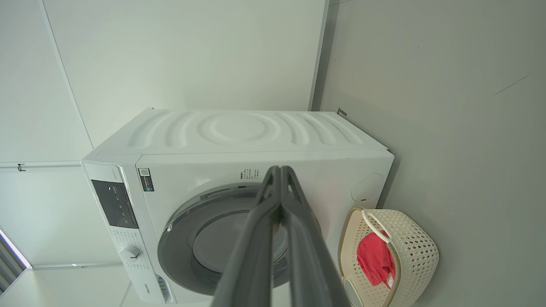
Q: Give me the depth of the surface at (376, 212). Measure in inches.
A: Maybe 21.2 inches.
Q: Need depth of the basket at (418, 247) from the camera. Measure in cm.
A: Somewhere near 45.8 centimeters.
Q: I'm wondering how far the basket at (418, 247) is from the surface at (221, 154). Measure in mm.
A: It comes to 512 millimeters.
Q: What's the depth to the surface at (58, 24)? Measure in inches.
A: That's 28.7 inches.
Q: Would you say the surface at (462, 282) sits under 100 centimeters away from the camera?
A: Yes.
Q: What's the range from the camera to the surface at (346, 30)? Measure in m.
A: The surface at (346, 30) sits about 0.855 meters away.
